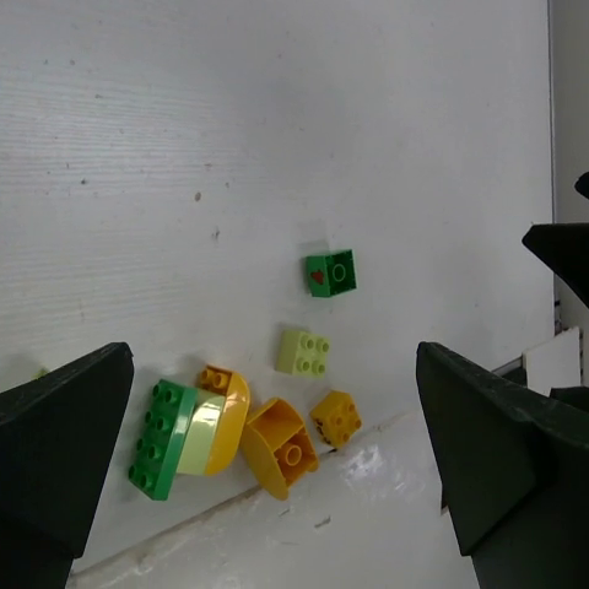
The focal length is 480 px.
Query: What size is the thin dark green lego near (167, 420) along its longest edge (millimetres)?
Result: 62
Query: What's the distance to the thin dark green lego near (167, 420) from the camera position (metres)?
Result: 0.269
